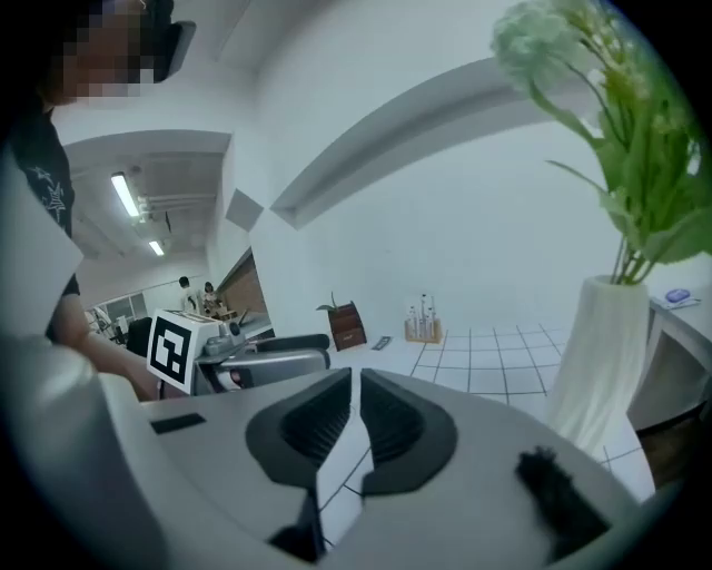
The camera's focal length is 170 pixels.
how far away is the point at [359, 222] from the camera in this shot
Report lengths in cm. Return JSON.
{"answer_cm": 71.1}
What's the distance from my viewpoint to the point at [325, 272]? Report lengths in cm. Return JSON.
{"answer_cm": 92.9}
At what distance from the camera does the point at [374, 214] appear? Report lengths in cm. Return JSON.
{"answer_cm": 65.9}
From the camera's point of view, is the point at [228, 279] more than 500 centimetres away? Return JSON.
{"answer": false}
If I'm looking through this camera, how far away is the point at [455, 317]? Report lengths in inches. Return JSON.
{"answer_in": 21.6}
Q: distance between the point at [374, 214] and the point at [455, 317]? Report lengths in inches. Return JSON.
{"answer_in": 20.1}
